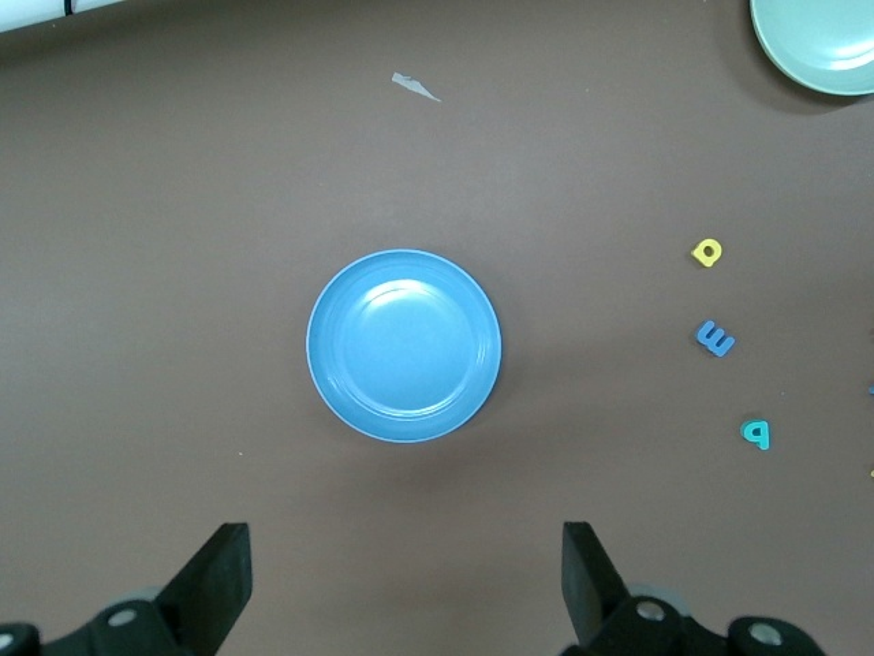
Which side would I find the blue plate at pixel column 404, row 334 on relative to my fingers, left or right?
left

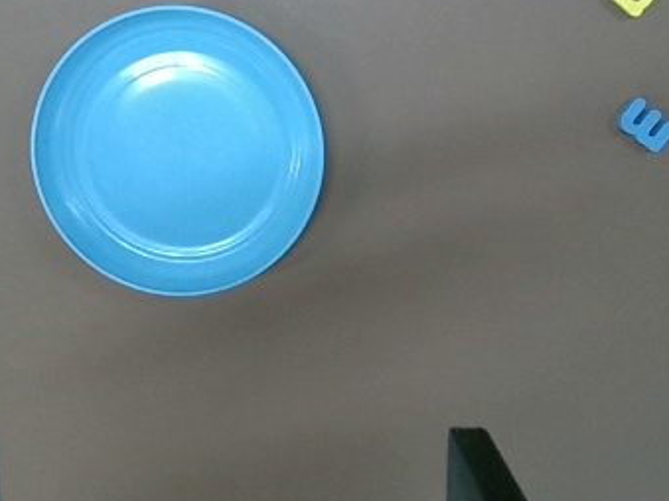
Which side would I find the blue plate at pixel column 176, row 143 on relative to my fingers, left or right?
left

